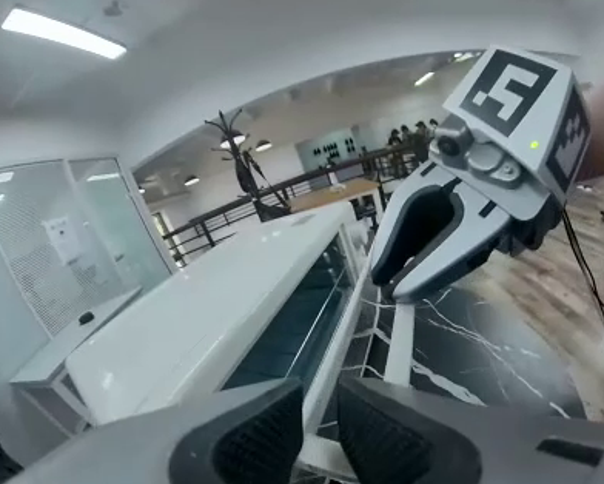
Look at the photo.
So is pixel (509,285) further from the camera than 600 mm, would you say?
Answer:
yes
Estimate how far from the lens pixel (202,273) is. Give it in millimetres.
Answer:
It's about 298 mm away.
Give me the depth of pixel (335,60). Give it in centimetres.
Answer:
Close to 254.9 cm.
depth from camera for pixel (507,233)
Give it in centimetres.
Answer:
Looks like 11.6 cm.
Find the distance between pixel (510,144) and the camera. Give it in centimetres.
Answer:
9.7 cm or so.
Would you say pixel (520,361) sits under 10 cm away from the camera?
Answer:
no
